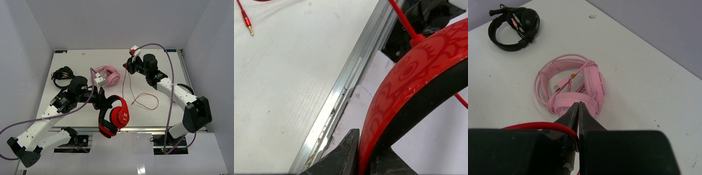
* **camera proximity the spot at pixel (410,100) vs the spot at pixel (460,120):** spot at pixel (410,100)
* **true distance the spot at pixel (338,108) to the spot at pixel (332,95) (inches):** 1.0
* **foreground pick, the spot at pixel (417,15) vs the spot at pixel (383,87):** spot at pixel (383,87)
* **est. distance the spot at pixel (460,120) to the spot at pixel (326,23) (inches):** 15.7
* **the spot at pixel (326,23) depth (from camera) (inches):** 17.8
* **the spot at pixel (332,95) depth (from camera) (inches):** 16.8
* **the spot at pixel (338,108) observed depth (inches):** 16.7
